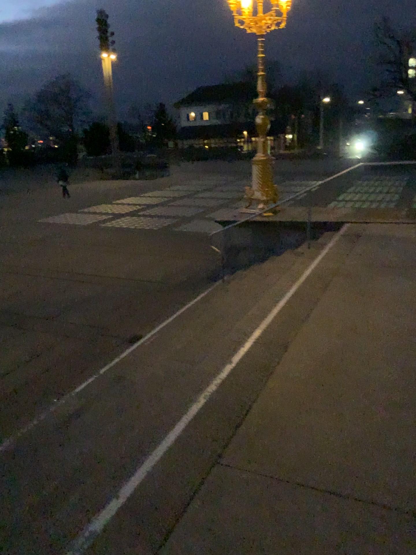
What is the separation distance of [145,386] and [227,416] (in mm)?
1171

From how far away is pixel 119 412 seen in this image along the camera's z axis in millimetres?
3271

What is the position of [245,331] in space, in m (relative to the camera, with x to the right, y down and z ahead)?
(0.31, 0.50, 3.84)

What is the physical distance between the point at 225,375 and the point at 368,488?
1192mm

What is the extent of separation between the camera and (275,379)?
2.93 metres

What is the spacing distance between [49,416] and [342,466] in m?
2.80

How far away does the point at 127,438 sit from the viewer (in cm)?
273

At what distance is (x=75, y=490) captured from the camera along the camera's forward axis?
7.58 feet

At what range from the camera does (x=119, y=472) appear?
2312mm

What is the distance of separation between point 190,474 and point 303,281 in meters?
2.94

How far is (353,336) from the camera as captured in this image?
3.44m

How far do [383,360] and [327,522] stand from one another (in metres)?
1.45

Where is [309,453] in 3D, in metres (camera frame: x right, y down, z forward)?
(0.50, 0.88, 2.24)

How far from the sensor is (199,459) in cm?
225

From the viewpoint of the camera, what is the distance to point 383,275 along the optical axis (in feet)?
15.3

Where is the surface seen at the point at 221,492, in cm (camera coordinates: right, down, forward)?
(6, 97, 204)

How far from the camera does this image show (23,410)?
470 cm
